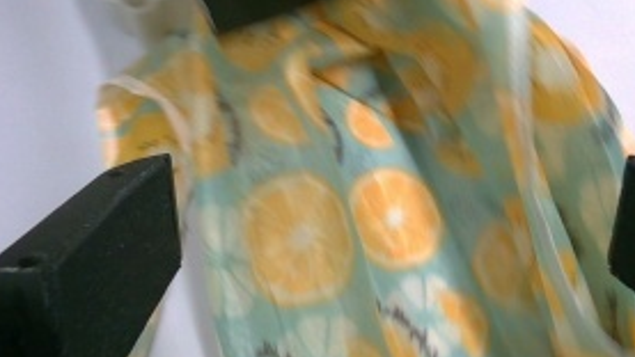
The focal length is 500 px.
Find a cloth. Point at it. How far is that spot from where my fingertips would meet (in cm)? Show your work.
Where the fingertips would meet: pixel (391, 172), depth ≈ 11.2 cm
Cloth: pixel (388, 129), depth ≈ 27.7 cm
Forward = object depth - fingertip depth = 27.7 - 11.2 = 16.5 cm
Right of the fingertips ≈ 1.1 cm
Down from the fingertips ≈ -1.4 cm
Distance = √(forward² + right² + down²) = √(16.5² + 1.1² + (-1.4)²) = 16.6 cm
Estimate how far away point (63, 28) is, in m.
0.268
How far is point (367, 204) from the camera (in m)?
0.257
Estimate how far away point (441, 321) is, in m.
0.240
